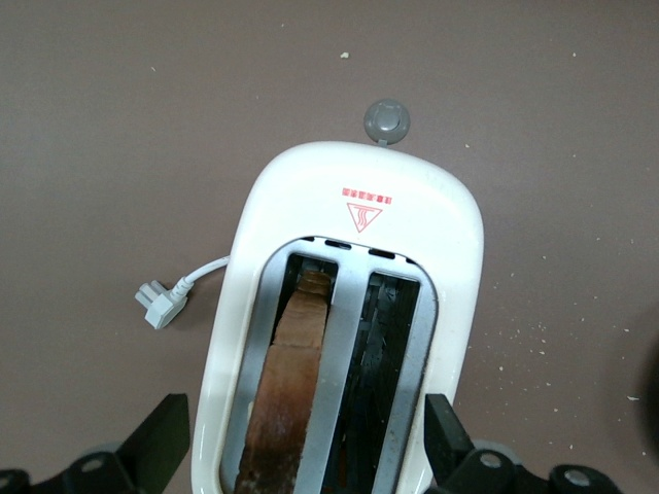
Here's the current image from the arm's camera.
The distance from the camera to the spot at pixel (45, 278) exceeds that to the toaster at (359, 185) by 176 mm.
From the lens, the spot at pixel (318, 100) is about 351 mm away.
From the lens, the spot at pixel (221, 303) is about 202 mm away.
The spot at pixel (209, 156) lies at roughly 357 mm from the camera.
